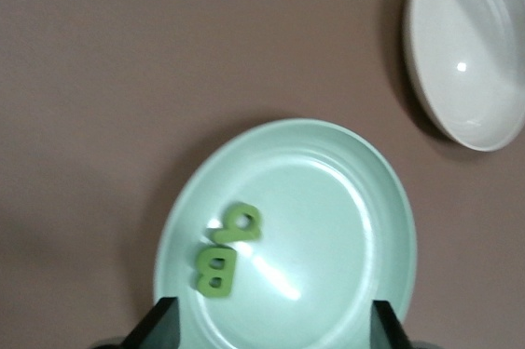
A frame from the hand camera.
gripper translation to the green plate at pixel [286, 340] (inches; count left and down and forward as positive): [+0, +2, +3]
